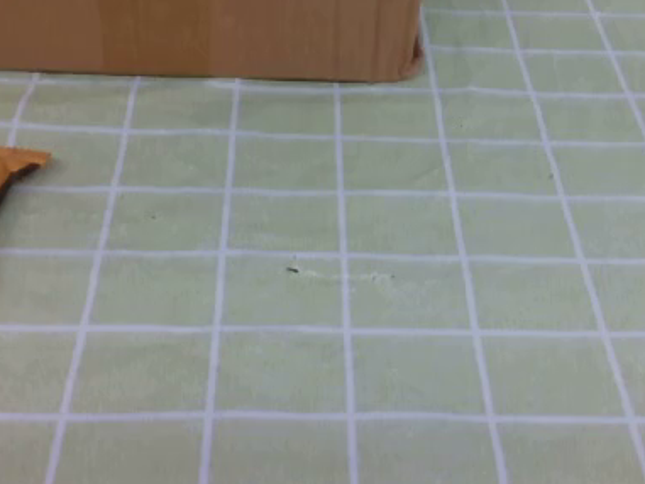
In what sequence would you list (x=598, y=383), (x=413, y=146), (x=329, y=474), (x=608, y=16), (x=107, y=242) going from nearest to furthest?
(x=329, y=474), (x=598, y=383), (x=107, y=242), (x=413, y=146), (x=608, y=16)

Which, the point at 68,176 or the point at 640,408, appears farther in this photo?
the point at 68,176

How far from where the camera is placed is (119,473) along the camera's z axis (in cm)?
34.0

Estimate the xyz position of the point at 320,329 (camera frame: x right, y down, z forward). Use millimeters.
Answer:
(-1, 33, 389)

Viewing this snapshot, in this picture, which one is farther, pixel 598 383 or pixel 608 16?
pixel 608 16

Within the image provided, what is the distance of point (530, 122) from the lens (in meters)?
0.495

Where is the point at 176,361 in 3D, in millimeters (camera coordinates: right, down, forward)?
(-53, 43, 375)

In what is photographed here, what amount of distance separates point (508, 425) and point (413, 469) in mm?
39

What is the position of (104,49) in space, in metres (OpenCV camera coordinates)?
(-0.106, -0.093, 0.498)

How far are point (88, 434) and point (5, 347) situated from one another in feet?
0.169

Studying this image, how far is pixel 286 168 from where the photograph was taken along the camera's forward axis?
0.459 metres

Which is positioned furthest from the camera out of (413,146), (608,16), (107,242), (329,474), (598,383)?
(608,16)

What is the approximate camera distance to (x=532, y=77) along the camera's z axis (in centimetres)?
52.6

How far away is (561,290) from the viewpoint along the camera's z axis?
411mm

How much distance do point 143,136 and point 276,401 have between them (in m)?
0.165

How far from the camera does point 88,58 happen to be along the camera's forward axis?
502mm

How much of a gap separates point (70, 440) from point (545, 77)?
0.308 meters

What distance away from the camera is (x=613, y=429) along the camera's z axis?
1.186 ft

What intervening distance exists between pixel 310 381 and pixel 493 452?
0.226 ft

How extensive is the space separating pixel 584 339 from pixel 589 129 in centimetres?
14.0

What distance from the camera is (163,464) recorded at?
0.343 m

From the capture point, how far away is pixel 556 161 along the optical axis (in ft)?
1.552

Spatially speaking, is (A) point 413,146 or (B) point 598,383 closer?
(B) point 598,383
